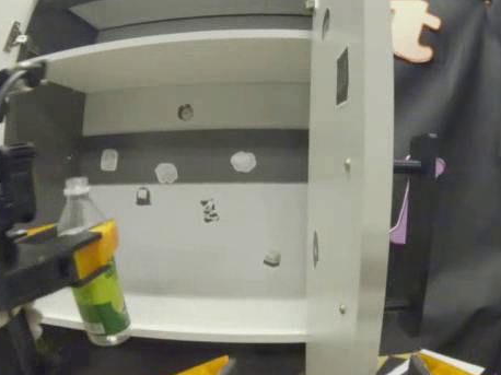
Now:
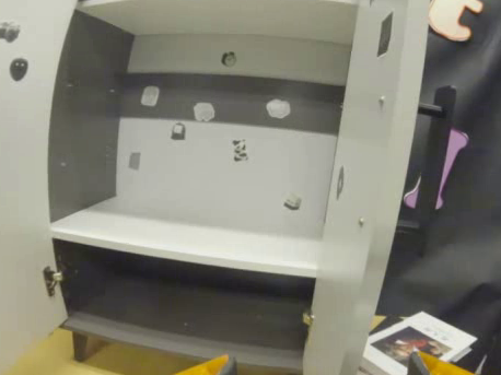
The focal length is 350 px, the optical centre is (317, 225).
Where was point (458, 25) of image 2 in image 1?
[419, 45]
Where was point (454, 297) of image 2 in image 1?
[453, 327]
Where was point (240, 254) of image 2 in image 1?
[224, 324]
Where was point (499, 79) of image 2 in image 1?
[467, 96]
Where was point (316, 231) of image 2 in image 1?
[299, 288]
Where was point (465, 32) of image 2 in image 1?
[426, 52]
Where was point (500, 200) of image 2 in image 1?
[485, 221]
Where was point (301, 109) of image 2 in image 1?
[267, 160]
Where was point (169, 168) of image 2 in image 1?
[138, 237]
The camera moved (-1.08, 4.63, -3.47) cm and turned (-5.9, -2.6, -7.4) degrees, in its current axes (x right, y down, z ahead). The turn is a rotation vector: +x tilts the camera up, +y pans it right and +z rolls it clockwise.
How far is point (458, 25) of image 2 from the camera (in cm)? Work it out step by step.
Match in image 1: (419, 45)
Lens distortion: too large to triangulate
Depth by eye ≈ 88.7 cm
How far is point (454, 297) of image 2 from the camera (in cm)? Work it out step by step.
Match in image 1: (453, 327)
Lens distortion: too large to triangulate
Depth by eye ≈ 115.0 cm
